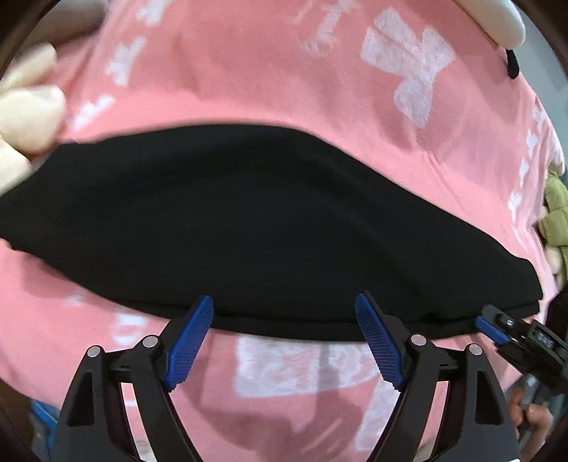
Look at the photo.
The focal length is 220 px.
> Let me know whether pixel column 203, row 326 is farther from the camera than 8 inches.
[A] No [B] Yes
[A]
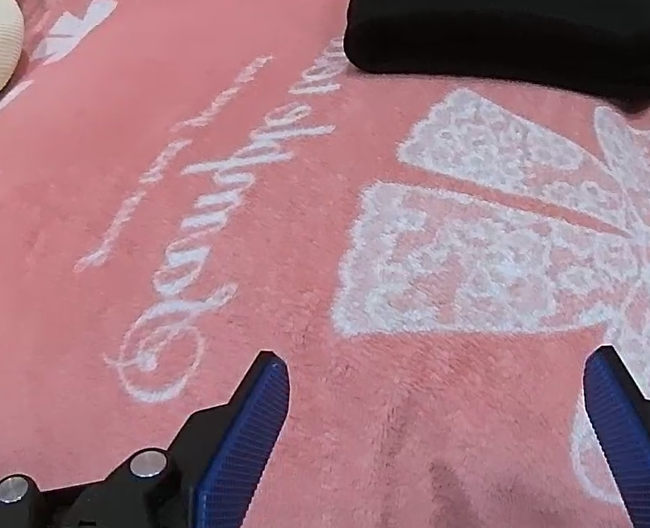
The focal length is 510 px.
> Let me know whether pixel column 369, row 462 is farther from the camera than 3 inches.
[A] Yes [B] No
[A]
